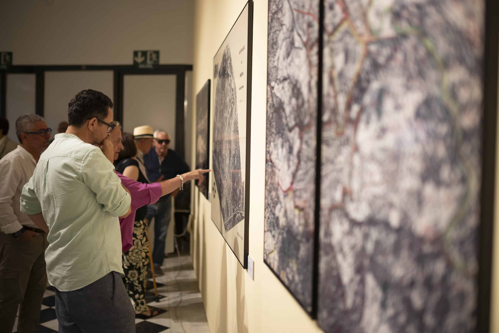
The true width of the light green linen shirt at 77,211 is 0.51 m.
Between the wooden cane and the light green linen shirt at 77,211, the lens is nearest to the light green linen shirt.
